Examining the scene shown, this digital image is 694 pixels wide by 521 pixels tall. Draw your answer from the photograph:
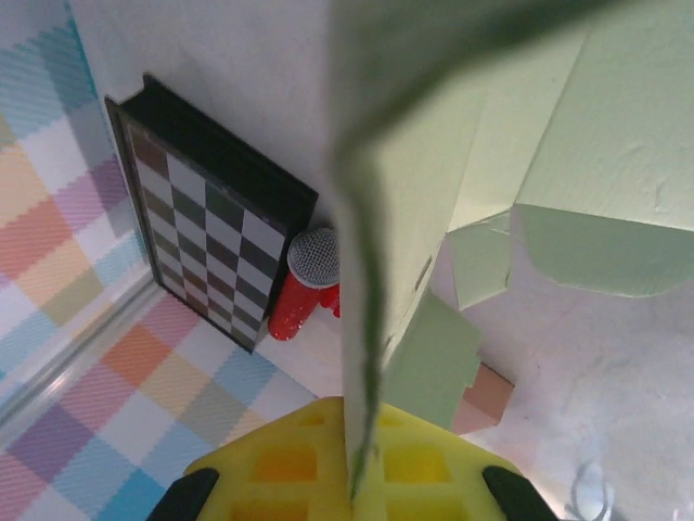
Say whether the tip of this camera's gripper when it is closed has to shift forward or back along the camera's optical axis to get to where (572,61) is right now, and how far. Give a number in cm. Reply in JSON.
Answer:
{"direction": "forward", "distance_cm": 6.9}

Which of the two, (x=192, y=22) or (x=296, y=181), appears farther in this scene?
(x=296, y=181)

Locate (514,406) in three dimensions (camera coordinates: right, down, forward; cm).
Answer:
(16.6, 13.9, 40.7)

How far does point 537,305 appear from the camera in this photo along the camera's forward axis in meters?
0.295

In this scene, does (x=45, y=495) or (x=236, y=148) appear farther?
(x=45, y=495)

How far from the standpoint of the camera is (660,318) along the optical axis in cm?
24.7

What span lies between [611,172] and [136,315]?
31.21 inches

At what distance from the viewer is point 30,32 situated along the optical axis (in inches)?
13.98

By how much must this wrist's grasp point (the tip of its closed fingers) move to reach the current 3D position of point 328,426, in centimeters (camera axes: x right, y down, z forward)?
(-0.4, -0.5, -1.6)

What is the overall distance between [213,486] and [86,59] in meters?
0.479

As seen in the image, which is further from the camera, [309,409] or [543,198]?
[543,198]

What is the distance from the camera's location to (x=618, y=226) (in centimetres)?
20.4

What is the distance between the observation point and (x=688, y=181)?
17.3 cm

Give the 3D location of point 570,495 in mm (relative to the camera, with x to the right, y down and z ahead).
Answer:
(257, 262, 474)

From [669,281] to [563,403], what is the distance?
0.178 m

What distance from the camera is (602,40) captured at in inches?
6.07

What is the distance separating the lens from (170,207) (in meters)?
0.412

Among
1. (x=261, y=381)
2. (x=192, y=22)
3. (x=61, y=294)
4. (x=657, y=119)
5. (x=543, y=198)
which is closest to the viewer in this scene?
(x=657, y=119)

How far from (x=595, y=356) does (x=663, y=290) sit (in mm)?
87

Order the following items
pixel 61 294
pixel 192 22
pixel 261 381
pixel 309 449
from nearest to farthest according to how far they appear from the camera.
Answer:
pixel 309 449
pixel 192 22
pixel 61 294
pixel 261 381

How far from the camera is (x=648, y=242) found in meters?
0.205

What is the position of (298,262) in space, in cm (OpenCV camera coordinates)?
(-3.4, 0.0, 33.9)

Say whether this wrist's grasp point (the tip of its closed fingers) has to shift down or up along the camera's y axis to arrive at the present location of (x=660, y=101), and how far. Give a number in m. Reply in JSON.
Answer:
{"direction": "up", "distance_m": 0.095}

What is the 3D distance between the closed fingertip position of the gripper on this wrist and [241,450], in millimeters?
30

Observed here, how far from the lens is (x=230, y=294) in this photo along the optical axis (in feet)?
1.610

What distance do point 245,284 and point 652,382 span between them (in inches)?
13.98

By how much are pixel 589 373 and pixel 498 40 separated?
0.256 meters
